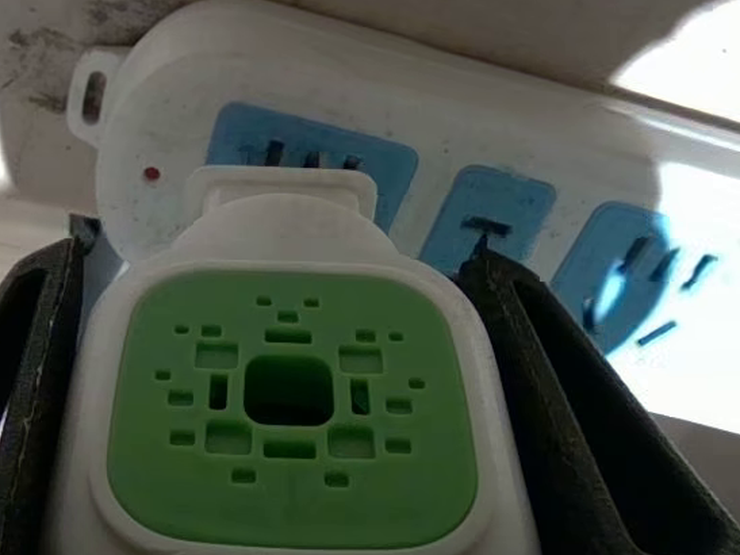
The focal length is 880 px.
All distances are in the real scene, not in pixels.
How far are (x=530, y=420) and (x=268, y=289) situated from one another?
2.9cm

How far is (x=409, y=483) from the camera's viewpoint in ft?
0.260

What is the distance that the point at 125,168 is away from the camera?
0.152 meters

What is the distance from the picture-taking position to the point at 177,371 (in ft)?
0.274

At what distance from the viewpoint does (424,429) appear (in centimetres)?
8.3

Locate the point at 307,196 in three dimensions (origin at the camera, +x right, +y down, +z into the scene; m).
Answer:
(-0.008, -0.010, 0.114)

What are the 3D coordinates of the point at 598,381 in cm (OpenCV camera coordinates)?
(2.3, 1.1, 9.9)

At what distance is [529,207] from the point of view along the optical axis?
0.161m

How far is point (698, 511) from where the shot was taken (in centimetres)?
8.4

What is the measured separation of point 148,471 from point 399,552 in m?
0.022

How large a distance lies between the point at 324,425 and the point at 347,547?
0.039 ft

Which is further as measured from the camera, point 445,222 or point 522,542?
point 445,222

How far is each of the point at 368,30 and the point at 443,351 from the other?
9.5 centimetres

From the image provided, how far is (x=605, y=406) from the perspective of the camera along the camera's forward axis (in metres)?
0.096

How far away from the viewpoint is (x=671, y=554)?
0.274 feet

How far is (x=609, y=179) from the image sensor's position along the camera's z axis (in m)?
0.161

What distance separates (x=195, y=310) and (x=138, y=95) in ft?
0.230

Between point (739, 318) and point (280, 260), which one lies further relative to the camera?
point (739, 318)

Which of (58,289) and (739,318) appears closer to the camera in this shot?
(58,289)

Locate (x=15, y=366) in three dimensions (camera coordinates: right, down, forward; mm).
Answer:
(-40, 10, 95)

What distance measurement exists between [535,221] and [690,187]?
1.03 inches
